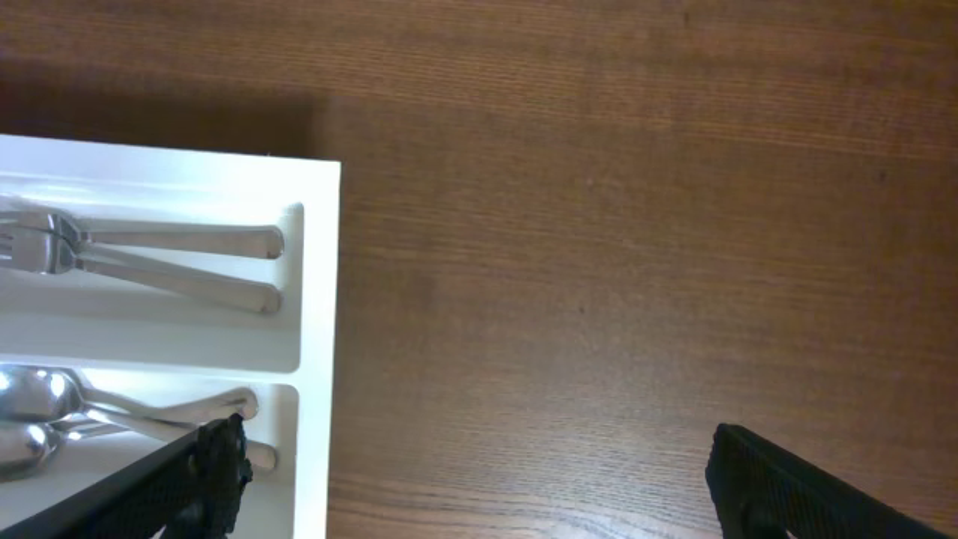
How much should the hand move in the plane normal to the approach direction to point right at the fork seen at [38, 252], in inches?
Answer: left by 10.8 inches, then down by 1.8 inches
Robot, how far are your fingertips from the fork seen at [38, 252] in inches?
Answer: 13.5 inches
